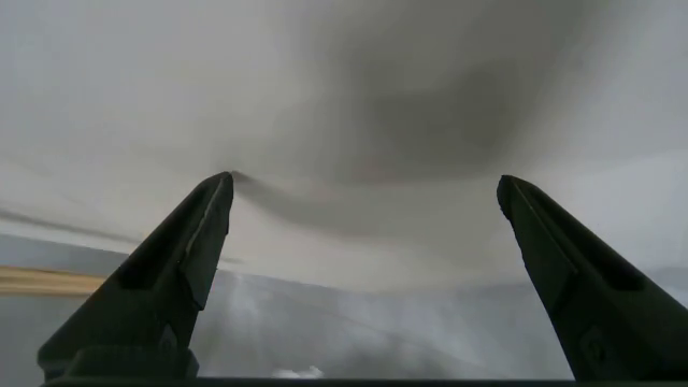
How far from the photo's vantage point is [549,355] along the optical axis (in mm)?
561

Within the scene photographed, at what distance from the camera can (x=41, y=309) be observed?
56.4 centimetres

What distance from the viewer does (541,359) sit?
1.852ft
